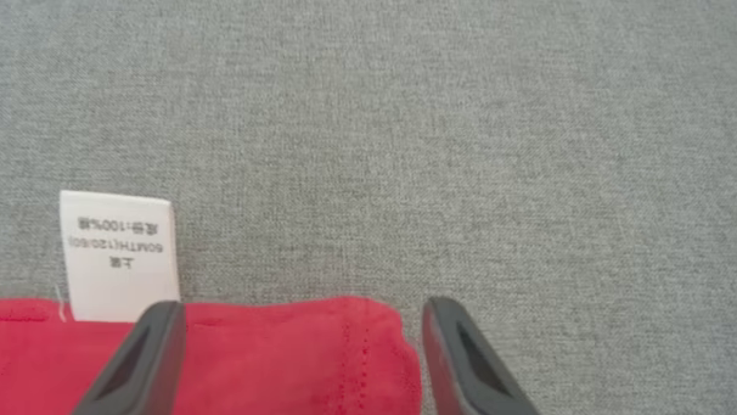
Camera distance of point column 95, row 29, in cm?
20.9 cm
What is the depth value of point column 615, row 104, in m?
0.217 m
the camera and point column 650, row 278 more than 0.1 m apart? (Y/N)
Y
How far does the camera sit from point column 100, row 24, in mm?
210 mm
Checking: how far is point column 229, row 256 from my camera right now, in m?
0.164 m
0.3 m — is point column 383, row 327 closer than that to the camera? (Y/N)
Y
